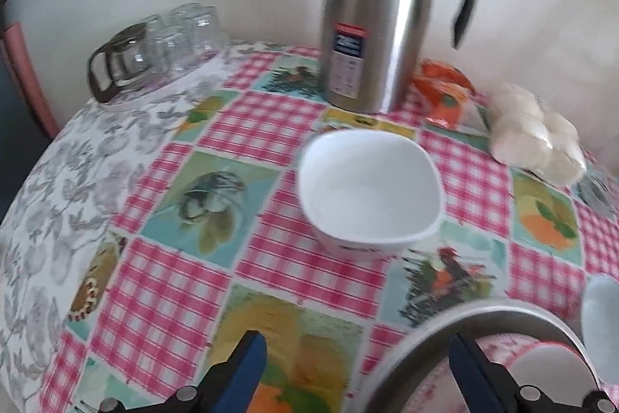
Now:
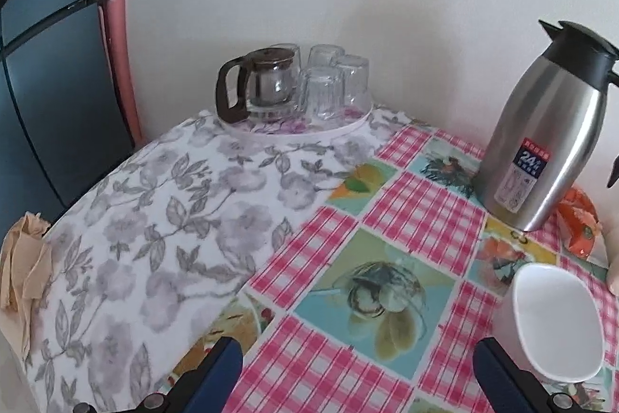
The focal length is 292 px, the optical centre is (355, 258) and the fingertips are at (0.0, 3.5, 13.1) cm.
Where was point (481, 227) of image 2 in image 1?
[317, 118]
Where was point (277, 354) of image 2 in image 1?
[129, 271]
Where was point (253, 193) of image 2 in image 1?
[119, 152]
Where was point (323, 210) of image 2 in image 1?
[168, 146]
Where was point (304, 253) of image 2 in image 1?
[151, 186]
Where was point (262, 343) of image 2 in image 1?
[120, 266]
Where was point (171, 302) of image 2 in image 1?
[67, 258]
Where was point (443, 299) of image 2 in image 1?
[264, 191]
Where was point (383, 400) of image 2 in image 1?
[206, 292]
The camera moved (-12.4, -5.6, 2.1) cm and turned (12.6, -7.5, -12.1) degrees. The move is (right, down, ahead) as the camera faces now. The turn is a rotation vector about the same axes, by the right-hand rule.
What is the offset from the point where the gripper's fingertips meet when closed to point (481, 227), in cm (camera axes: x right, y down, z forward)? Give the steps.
In image 1: (317, 118)
Lens distortion: too large to triangulate
Depth by eye ≈ 32.7 cm
Right of the camera ≈ 15.2 cm
Down from the camera ≈ -3.8 cm
From the fingertips = (right, down, depth) - fingertips = (15.2, -3.8, 32.7) - (0.0, 3.5, 13.1) = (15.2, -7.3, 19.6) cm
Between the fingers? no
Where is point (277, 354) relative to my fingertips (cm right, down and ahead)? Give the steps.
In image 1: (129, 271)
Lens distortion: too large to triangulate
Depth by eye ≈ 21.5 cm
Right of the camera ≈ -6.2 cm
Down from the camera ≈ 7.6 cm
From the fingertips = (right, down, depth) - fingertips = (-6.2, 7.6, 21.5) - (0.0, 3.5, 13.1) = (-6.2, 4.1, 8.4) cm
Between the fingers? no
